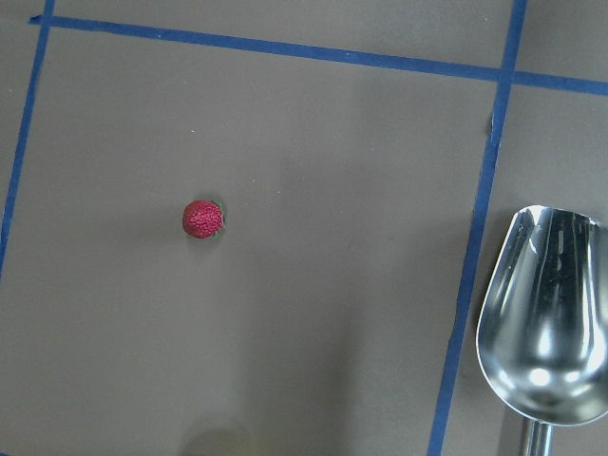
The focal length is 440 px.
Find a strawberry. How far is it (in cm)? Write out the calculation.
Location: (201, 218)
Edges: (182, 219), (224, 219)
Apparent span = 224 - 182 = 42 px
Actual span ≈ 3.2 cm
Depth = focal length * actual span / apparent span = 440 * 3.2 / 42 = 33.5 cm
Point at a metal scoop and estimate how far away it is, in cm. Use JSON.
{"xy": [552, 322], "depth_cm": 30.2}
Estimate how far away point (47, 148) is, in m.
0.391
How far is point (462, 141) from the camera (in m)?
0.337
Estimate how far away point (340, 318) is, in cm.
34.9
